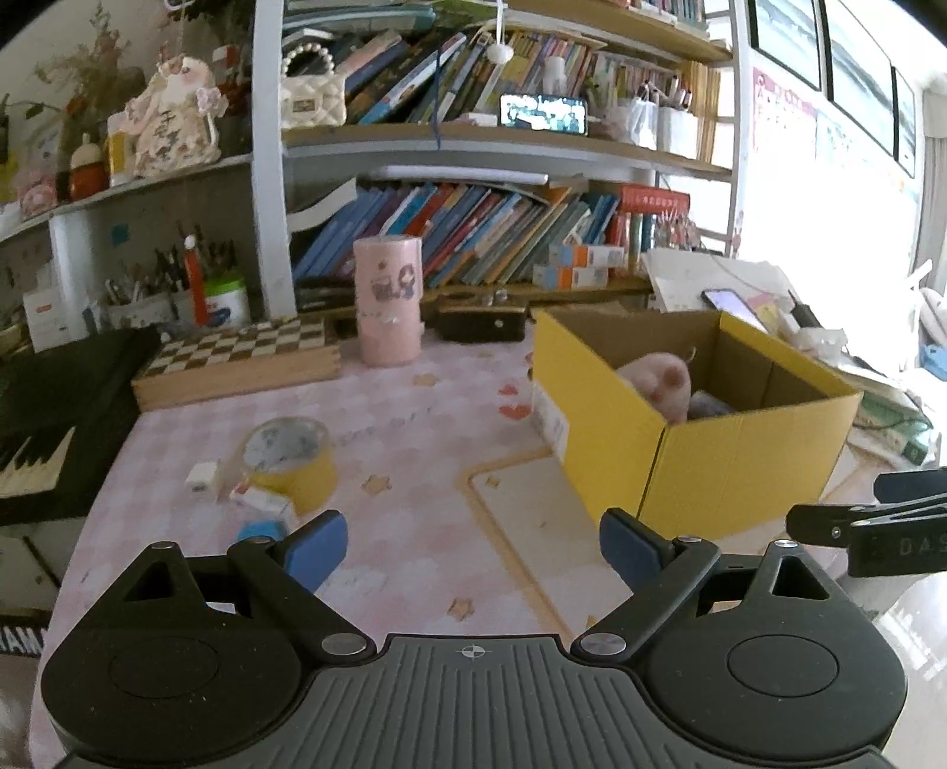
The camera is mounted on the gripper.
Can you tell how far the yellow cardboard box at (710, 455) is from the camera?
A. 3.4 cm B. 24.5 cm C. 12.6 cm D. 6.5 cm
B
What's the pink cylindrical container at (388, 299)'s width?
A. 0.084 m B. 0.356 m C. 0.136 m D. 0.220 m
A
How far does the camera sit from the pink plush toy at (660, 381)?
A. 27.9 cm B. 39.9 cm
B
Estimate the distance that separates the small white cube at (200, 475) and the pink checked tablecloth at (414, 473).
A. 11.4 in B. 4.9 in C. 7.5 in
C
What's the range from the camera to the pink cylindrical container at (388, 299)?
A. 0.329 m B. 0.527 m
B
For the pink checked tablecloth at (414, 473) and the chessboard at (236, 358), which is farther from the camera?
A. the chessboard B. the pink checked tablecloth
A
